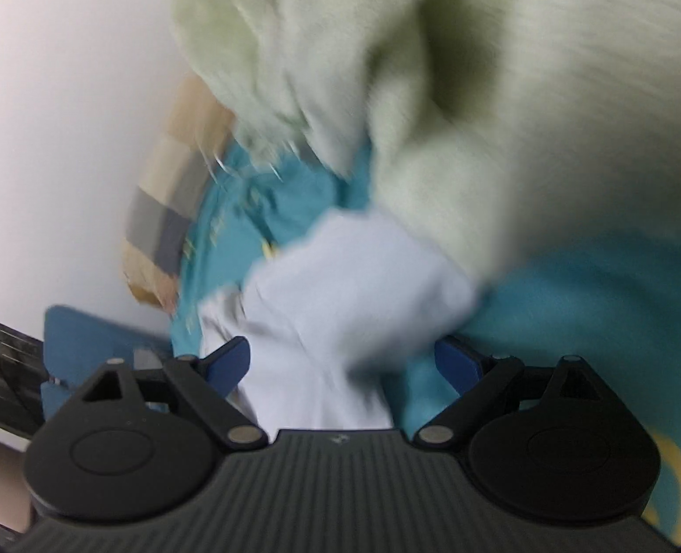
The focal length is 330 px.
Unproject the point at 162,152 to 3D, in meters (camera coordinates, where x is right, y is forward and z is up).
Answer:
(-0.512, 0.784, 0.349)

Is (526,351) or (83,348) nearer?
(526,351)

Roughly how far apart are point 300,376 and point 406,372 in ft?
0.26

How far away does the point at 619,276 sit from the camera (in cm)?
10.3

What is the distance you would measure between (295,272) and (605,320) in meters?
0.21

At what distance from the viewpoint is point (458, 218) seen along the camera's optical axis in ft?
0.22

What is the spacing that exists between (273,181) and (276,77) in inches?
13.53

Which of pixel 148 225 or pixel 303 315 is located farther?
pixel 148 225

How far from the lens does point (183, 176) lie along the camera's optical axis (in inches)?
30.32

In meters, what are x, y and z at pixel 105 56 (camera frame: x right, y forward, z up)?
(-0.810, 0.696, 0.742)

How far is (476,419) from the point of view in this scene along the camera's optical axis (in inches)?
2.44

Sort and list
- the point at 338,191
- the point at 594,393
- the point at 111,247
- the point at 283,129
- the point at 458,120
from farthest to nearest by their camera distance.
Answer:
the point at 111,247, the point at 338,191, the point at 283,129, the point at 458,120, the point at 594,393

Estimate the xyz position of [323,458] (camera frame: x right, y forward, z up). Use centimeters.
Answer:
(-0.3, 5.3, -3.3)

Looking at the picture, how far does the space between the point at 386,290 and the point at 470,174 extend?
0.10 meters

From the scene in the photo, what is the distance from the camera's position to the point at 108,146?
838mm

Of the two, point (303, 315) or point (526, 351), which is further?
point (303, 315)

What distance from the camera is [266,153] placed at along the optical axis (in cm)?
54.3

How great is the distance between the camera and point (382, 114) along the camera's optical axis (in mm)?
89

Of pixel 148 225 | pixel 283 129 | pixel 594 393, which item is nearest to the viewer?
pixel 594 393

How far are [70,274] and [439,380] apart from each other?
134.9cm

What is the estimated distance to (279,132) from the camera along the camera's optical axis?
221 millimetres

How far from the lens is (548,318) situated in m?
0.12

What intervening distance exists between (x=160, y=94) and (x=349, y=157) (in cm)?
107.6
